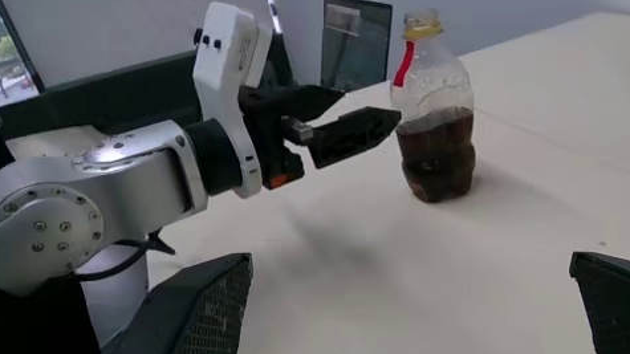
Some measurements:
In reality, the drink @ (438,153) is 0.057 meters wide.
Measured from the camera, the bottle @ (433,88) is 0.385 meters away.
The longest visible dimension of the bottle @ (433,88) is 0.148 meters.
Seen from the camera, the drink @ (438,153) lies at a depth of 0.406 meters.
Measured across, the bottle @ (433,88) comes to 0.054 meters.
